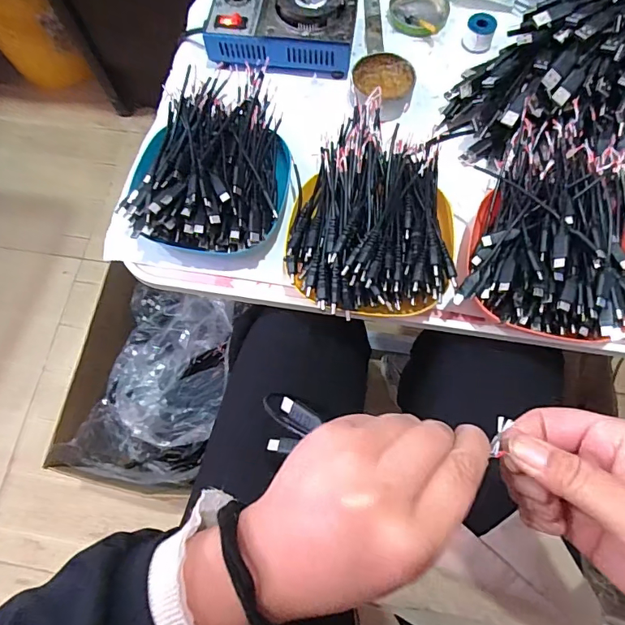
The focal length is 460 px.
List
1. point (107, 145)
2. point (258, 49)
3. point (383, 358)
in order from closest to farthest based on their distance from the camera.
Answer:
1. point (258, 49)
2. point (383, 358)
3. point (107, 145)

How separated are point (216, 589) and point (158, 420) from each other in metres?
0.354

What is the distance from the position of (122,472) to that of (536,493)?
0.601m

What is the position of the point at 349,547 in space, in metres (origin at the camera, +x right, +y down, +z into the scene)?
(0.015, 0.094, 0.181)

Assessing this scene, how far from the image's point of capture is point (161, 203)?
366 mm

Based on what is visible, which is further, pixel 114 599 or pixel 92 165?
pixel 92 165

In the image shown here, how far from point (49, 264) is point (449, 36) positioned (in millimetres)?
905

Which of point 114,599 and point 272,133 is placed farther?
point 272,133

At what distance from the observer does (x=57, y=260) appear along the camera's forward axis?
1.004m

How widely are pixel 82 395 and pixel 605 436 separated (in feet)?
2.315

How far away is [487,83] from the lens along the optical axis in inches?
16.64

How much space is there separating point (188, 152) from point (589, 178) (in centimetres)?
32.3

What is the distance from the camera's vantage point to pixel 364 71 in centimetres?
47.1

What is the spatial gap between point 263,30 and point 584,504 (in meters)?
0.481

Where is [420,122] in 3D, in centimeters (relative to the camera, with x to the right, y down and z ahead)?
(10.9, -19.2, 46.2)

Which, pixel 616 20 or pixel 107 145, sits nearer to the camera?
pixel 616 20

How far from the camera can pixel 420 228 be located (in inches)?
14.21

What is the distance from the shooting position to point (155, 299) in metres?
0.798

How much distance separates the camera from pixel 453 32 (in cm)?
50.4

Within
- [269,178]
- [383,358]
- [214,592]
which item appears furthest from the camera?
[383,358]

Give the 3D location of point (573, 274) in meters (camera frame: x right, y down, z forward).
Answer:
(0.192, -0.028, 0.336)

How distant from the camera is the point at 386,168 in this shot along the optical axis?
1.256ft

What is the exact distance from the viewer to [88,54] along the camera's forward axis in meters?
0.975
